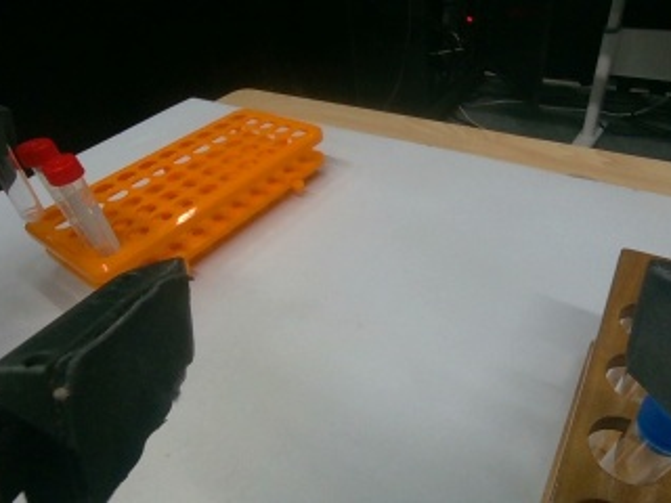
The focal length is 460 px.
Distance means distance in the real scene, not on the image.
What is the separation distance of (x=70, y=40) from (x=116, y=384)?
1.29m

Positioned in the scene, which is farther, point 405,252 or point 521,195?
point 521,195

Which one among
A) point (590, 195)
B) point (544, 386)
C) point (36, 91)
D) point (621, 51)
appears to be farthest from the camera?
point (621, 51)

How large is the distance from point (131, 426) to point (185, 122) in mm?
608

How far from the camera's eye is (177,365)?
0.08 meters

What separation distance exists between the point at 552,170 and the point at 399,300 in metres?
0.25

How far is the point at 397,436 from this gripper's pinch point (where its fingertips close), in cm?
16.3

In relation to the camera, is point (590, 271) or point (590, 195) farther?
point (590, 195)

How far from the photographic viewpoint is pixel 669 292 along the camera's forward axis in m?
0.07

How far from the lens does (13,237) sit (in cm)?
45.7

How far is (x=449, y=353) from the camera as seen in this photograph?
0.916 ft

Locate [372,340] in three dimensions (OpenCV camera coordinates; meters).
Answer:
(0.024, 0.058, 0.296)

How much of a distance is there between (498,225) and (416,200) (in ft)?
0.26

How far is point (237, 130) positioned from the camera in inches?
18.65

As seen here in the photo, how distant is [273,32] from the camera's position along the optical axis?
165.3cm

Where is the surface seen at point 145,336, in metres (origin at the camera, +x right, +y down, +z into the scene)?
(-0.030, 0.013, 0.073)

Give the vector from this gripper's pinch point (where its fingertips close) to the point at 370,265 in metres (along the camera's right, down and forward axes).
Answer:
(0.012, 0.004, 0.242)

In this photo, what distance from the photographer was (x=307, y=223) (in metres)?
0.41

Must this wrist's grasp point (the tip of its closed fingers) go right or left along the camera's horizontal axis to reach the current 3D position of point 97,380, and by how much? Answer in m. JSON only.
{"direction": "left", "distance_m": 0.047}

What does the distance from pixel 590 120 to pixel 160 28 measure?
1.42 meters

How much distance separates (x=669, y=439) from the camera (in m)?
0.11

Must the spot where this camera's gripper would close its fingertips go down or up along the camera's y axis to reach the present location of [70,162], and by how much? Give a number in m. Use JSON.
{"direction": "up", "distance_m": 0.060}

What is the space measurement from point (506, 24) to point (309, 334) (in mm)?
1819

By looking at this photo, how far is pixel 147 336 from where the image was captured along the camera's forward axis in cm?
7.3

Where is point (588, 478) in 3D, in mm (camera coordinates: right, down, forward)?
(77, 70, 134)

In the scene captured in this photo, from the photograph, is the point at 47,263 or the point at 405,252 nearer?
the point at 405,252

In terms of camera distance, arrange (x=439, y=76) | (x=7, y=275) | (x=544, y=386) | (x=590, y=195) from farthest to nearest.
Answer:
(x=439, y=76)
(x=7, y=275)
(x=590, y=195)
(x=544, y=386)
